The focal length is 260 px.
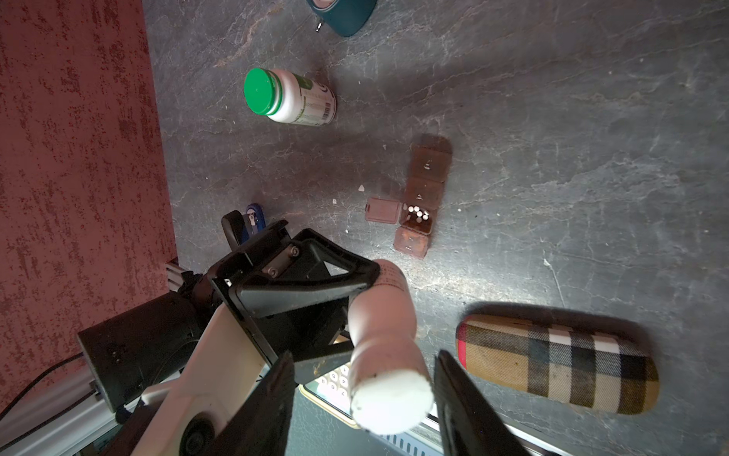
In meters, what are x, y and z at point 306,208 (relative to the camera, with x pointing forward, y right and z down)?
(0.399, -0.090, -0.029)

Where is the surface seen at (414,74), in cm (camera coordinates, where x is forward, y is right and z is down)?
(28.3, 5.5, -15.8)

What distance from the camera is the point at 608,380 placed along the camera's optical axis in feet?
0.747

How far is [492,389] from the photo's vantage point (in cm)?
31.7

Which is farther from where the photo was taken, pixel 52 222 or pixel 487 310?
pixel 52 222

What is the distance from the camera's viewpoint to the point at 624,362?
0.224 meters

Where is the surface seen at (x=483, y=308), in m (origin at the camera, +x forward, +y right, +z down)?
(0.302, 0.136, 0.085)

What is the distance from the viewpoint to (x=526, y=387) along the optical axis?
260mm

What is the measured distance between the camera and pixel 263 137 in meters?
0.411

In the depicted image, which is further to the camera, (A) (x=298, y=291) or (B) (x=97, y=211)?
(B) (x=97, y=211)

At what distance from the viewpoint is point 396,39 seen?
284 mm

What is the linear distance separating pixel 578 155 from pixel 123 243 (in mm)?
824

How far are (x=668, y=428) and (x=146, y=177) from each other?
2.985 feet

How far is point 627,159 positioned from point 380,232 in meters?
0.242

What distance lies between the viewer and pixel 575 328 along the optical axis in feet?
0.852

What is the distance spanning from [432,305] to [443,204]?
12.1 cm

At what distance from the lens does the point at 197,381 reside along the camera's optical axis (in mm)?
132

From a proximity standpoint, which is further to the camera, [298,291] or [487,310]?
[487,310]

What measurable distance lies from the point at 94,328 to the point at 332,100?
30.0cm

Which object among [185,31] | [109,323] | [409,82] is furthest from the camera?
[185,31]

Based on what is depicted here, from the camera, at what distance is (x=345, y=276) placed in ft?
0.464

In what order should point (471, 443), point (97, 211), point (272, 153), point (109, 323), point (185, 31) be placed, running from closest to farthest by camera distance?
point (471, 443) < point (109, 323) < point (272, 153) < point (185, 31) < point (97, 211)

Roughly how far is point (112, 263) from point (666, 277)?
88.7 cm
